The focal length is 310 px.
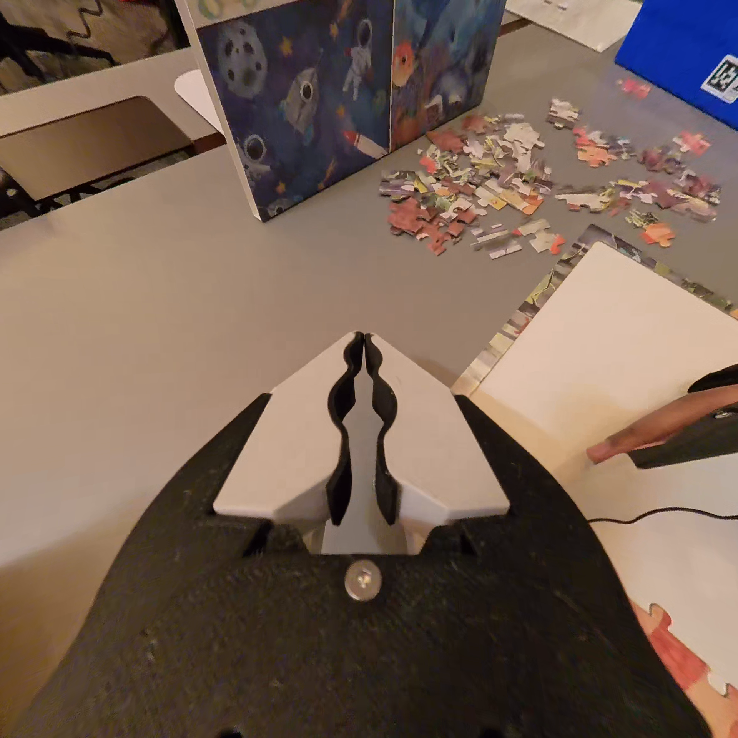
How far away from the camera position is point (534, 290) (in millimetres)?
245

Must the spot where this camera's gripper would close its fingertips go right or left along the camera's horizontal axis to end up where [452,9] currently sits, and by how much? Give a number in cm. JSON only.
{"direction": "right", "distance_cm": 6.9}

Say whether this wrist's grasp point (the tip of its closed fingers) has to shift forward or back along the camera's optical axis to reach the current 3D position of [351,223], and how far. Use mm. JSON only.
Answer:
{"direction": "forward", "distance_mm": 109}

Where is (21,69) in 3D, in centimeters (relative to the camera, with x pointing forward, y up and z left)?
(135.5, 131.1, 152.0)

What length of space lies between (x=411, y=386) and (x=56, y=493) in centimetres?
19.8

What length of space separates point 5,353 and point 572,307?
15.29 inches

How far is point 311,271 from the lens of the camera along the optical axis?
9.33 inches

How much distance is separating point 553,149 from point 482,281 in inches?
8.26

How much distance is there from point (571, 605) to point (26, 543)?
23.1 cm

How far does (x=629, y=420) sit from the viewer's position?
0.669 ft

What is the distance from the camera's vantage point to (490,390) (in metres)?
0.206

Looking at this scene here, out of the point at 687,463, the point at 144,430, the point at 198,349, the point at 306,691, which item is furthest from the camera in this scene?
the point at 198,349

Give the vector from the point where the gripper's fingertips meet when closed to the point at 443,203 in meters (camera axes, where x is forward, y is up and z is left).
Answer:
(0.118, 0.130, -0.065)

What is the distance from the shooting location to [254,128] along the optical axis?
0.206 metres

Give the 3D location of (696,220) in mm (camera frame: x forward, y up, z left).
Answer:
(295, 142, -312)

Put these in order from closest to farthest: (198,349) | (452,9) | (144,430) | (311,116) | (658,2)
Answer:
(144,430), (198,349), (311,116), (452,9), (658,2)

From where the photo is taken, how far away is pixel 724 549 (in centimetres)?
17.5

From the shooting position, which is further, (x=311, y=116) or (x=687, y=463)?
(x=311, y=116)

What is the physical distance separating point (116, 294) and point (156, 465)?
12.8 cm

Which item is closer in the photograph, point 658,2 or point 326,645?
point 326,645

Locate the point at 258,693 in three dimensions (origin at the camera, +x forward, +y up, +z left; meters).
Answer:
(0.039, -0.041, 0.014)

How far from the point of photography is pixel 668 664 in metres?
0.151

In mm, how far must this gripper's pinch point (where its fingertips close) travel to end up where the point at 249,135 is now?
171

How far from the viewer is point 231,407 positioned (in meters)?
0.189

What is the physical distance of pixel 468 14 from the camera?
0.269 metres

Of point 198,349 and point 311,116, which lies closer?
point 198,349

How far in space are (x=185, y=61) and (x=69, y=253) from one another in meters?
0.286
